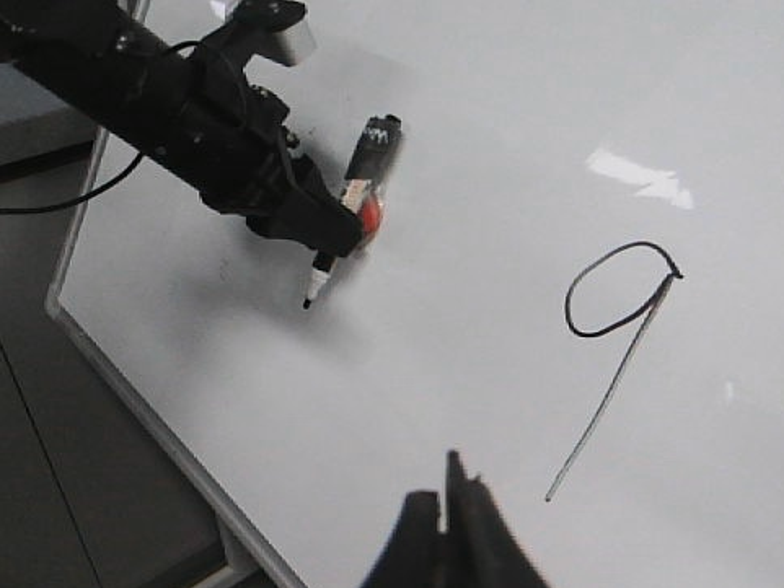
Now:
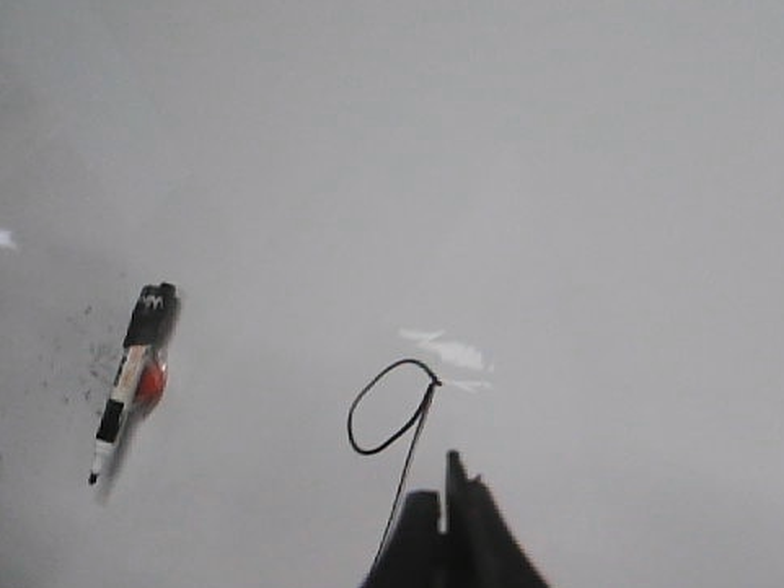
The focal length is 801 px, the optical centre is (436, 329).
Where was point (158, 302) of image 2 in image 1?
[383, 136]
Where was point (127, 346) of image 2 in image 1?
[349, 179]
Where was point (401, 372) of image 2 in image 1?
[635, 255]
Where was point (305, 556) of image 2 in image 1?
[503, 423]
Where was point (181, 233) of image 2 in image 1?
[413, 58]
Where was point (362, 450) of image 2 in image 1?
[579, 331]
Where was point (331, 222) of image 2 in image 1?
[581, 66]
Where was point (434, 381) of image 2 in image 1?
[673, 272]
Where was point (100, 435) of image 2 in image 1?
[316, 264]
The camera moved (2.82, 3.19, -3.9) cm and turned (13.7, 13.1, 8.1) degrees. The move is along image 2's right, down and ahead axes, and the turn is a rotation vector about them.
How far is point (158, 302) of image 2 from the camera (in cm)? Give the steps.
Same point in image 1: (383, 136)
Lens distortion: small
Corrected for the turn = (383, 136) rotated by (-13.7, -13.1, -8.1) degrees = (183, 350)
Parallax in y = 350 − 302 = 48 px
Pixels from centre = 350 − 329 = 21 px
Depth = (focal length × move down − pixels from centre × move ahead) ÷ parallax = (801 × 3.19 − 21 × (-3.9)) ÷ 48 = (2555.19 − (-81.9)) ÷ 48 = 2637.09 ÷ 48 = 54.9 cm
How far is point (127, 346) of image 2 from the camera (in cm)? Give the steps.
Same point in image 1: (349, 179)
Lens distortion: small
Corrected for the turn = (349, 179) rotated by (-13.7, -13.1, -8.1) degrees = (150, 397)
Parallax in y = 397 − 346 = 51 px
Pixels from centre = 397 − 329 = 68 px
Depth = (focal length × move down − pixels from centre × move ahead) ÷ parallax = (801 × 3.19 − 68 × (-3.9)) ÷ 51 = (2555.19 − (-265.2)) ÷ 51 = 2820.39 ÷ 51 = 55.3 cm
